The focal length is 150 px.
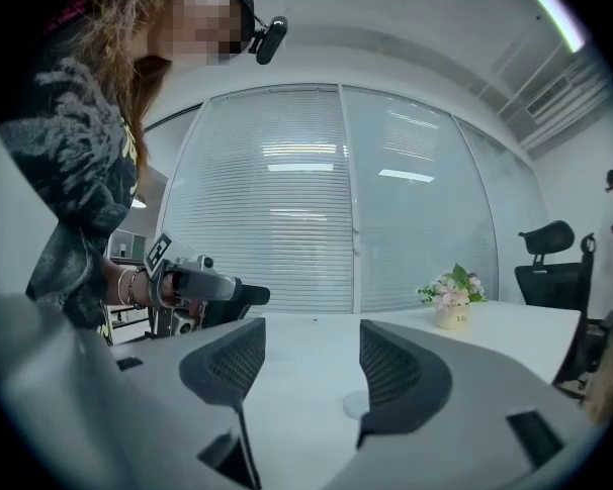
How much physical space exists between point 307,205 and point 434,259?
2.285 ft

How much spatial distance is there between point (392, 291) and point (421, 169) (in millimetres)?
725

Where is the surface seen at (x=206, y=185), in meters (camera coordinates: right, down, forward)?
(-0.567, -0.340, 0.760)

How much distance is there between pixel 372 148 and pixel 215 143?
0.971 meters

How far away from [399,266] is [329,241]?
347mm

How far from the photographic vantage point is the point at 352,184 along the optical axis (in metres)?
0.701

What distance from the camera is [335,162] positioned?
2.472 feet

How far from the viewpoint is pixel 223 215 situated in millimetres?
721

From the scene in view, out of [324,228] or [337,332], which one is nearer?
[337,332]

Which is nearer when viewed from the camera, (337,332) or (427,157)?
(337,332)

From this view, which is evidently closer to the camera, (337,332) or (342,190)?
(337,332)

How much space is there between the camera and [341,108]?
0.804 meters

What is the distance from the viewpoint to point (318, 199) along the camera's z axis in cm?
71.7

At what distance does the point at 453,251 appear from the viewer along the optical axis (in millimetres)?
633

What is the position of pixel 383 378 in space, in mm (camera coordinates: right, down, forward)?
(39, 69, 58)

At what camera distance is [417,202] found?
685 millimetres

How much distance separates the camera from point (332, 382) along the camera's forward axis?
20.9cm

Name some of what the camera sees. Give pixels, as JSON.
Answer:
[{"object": "tape measure", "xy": [352, 404]}]
